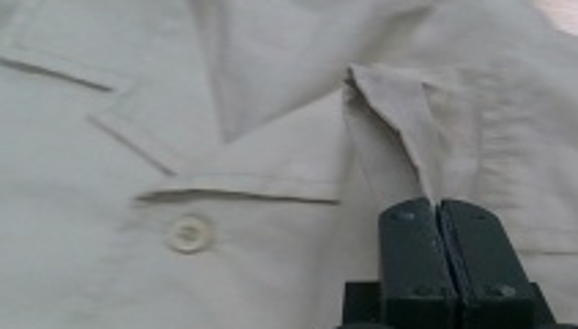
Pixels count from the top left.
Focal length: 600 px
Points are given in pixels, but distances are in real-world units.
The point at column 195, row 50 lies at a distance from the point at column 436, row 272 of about 0.145 metres.
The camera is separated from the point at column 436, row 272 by 0.082 metres.
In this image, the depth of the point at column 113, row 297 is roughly 0.158 metres.
